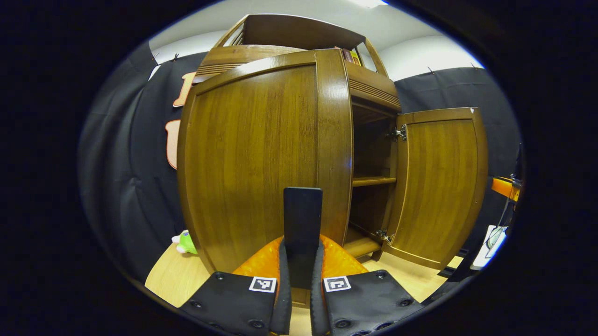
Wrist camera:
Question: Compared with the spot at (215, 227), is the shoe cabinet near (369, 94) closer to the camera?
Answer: No

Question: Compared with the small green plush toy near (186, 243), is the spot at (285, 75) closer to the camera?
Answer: Yes

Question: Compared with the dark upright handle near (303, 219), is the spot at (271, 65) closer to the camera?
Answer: No

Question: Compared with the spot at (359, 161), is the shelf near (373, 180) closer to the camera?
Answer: Yes

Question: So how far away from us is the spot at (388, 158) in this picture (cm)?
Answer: 41.5 cm

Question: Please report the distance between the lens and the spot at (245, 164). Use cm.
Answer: 17.8 cm

